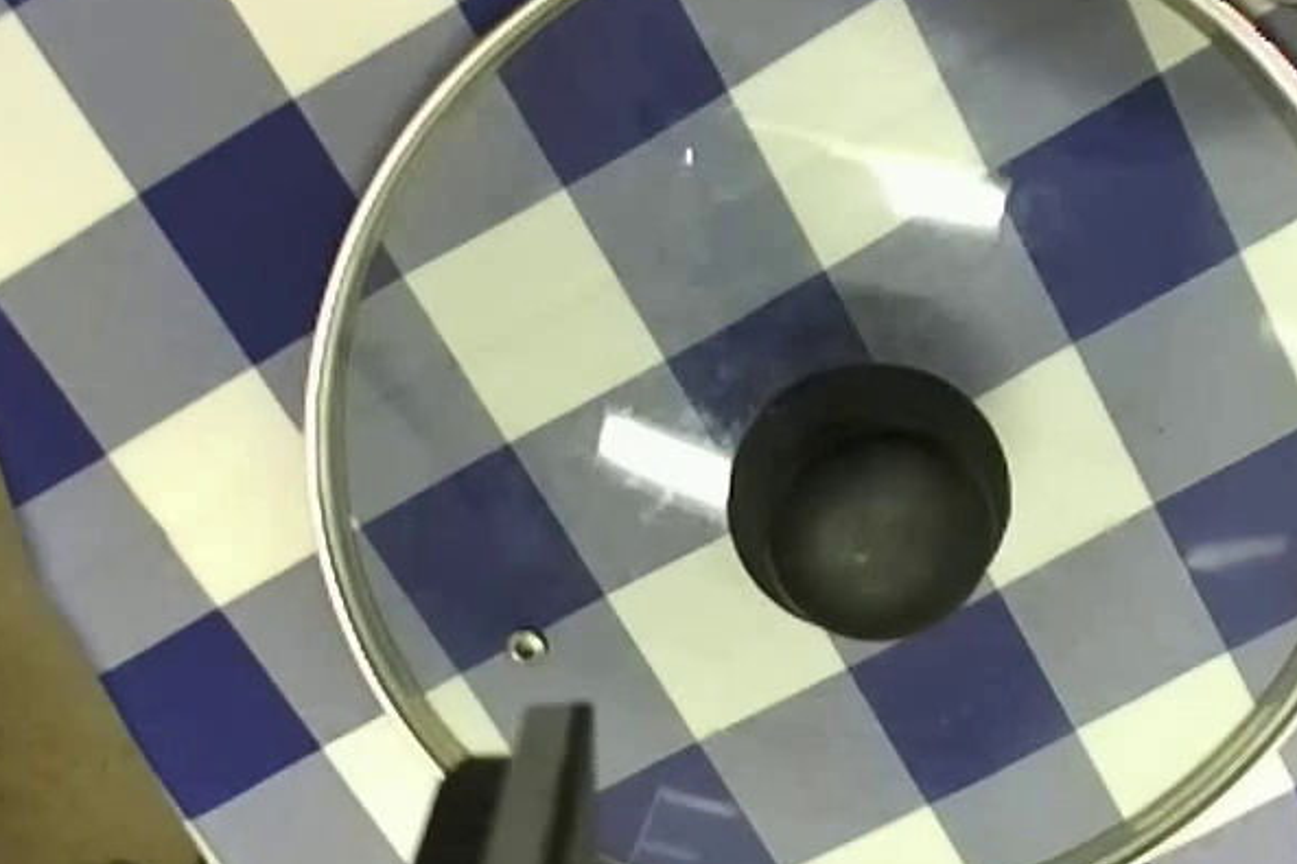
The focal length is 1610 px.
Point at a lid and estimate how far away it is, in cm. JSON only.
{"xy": [862, 368], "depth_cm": 32.8}
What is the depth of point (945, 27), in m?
0.334
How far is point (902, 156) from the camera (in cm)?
34.3
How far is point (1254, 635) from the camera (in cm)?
38.3
